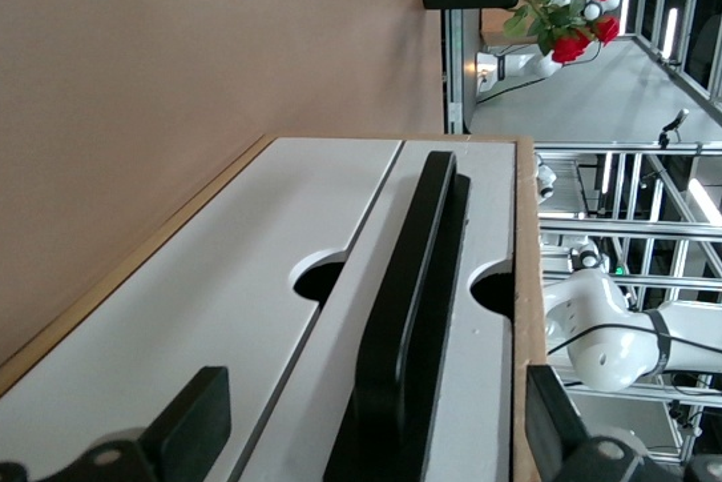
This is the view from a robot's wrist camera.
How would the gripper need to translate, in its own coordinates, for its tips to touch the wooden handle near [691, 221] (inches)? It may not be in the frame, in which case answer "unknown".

unknown

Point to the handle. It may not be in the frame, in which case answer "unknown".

[408, 322]

